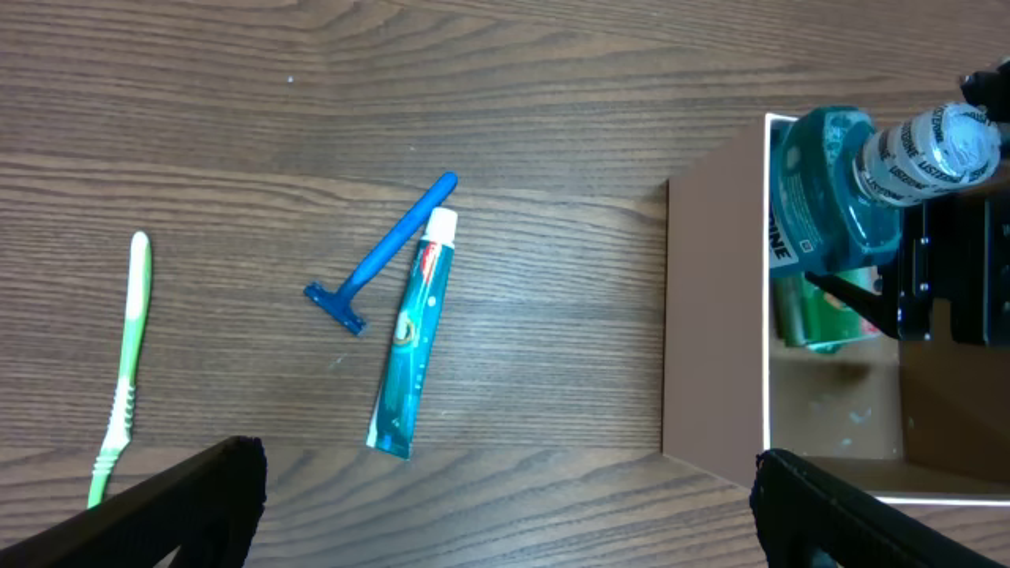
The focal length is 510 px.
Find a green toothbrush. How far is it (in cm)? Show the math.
Position in the image: (138, 284)
Endpoints: (106, 483), (148, 238)
Size in the image = √((148 − 106)² + (483 − 238)²) = 249 px
Actual size ≈ 13.3 cm
Distance from the camera = focal length × actual size / size in the image = 510 × 13.3 / 249 = 27.2 cm
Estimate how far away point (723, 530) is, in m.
0.328
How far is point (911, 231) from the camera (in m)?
0.225
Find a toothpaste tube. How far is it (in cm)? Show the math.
Position in the image: (395, 417)
Endpoints: (387, 451), (440, 209)
Size in the image = √((440 − 387)² + (451 − 209)²) = 248 px
Actual size ≈ 14.2 cm
Distance from the camera = focal length × actual size / size in the image = 510 × 14.2 / 248 = 29.2 cm
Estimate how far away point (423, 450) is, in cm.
30.2
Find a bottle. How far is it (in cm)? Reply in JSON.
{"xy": [854, 172], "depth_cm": 21.3}
